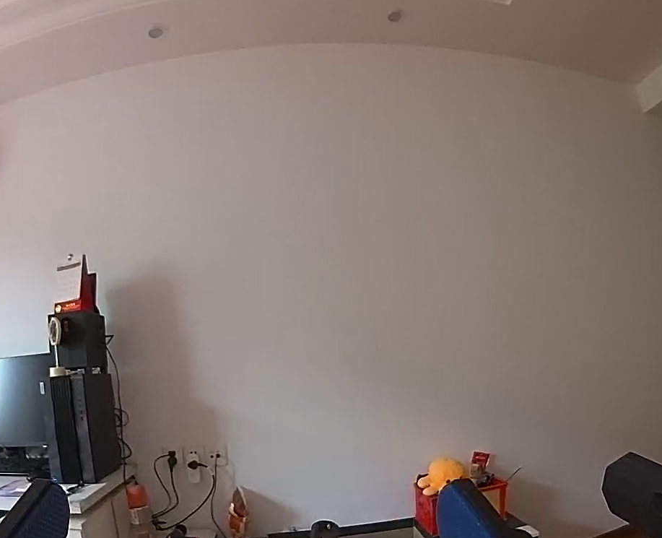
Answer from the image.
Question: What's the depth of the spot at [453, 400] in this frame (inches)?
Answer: approx. 65.9 inches

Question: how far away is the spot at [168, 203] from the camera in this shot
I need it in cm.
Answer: approx. 173.2 centimeters

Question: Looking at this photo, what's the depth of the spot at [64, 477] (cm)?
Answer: approx. 110.8 centimeters

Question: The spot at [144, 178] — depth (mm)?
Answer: approx. 1749 millimeters

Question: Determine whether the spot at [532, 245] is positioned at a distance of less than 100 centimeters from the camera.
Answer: no

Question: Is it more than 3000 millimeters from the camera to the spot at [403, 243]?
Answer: no

